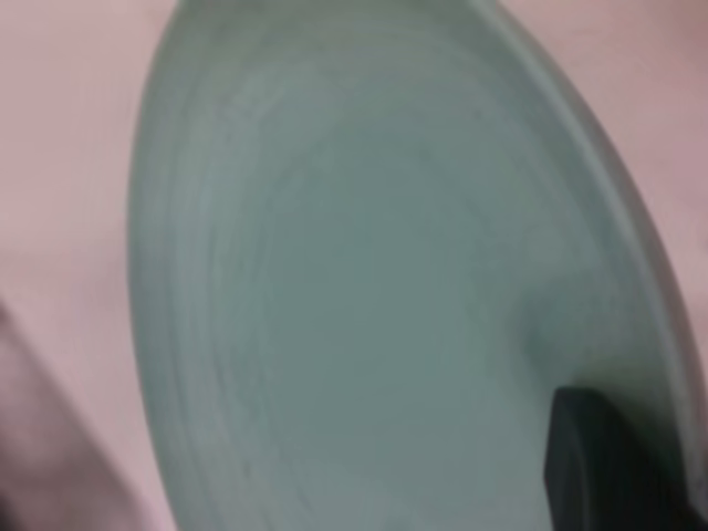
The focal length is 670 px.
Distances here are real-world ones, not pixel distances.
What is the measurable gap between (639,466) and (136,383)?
11.20 inches

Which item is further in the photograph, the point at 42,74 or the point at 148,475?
the point at 42,74

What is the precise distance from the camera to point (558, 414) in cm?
12.0

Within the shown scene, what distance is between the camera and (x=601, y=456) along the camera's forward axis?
99 mm

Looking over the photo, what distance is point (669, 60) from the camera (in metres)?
0.29

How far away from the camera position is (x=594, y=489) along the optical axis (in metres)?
0.09

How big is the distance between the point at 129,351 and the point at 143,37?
0.548ft

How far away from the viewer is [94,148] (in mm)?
362

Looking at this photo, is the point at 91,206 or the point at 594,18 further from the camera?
the point at 91,206

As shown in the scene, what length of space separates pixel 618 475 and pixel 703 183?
23.4cm

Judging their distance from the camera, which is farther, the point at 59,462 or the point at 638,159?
the point at 59,462

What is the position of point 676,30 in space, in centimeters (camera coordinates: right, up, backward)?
(14.3, 10.5, -29.5)

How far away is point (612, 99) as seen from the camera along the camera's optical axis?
0.30 m

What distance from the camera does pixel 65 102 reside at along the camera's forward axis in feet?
1.22

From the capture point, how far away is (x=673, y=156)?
11.50 inches

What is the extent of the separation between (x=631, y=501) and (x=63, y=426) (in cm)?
31.8

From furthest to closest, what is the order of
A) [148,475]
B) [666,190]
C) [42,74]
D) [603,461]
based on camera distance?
[42,74], [148,475], [666,190], [603,461]

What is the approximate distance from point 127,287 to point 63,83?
0.12 metres

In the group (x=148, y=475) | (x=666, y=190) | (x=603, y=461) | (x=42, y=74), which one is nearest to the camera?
(x=603, y=461)

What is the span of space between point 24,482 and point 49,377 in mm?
54

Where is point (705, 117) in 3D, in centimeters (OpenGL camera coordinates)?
(15.3, 6.6, -29.0)

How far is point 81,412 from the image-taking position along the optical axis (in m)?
0.34

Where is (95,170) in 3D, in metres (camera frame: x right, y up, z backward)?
(-0.134, 0.053, -0.361)
